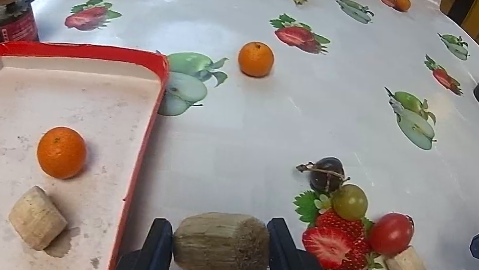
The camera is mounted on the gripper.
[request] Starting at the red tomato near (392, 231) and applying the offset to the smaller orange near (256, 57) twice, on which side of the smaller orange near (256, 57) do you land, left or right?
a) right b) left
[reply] b)
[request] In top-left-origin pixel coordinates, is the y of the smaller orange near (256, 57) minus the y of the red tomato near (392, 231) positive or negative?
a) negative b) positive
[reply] a)
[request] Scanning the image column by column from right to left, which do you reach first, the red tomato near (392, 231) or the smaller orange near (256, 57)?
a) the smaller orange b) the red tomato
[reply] b)
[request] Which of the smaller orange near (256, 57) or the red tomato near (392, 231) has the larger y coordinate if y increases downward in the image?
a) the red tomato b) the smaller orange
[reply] a)
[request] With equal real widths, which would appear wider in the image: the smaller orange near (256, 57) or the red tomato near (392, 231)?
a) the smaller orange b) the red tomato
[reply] b)
